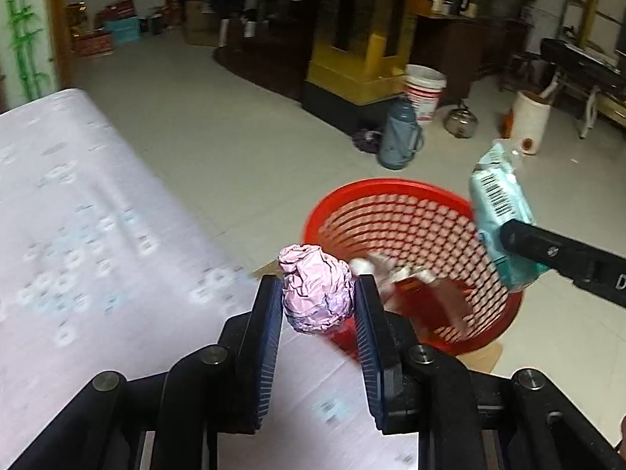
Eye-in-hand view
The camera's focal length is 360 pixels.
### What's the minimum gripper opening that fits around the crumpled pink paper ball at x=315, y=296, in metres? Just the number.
0.02

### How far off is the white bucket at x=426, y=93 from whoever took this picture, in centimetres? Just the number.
222

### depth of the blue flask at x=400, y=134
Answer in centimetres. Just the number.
176

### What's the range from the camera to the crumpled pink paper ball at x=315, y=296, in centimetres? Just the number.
11

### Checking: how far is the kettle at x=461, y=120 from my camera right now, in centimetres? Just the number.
227

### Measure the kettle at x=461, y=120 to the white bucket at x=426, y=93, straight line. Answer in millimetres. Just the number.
311

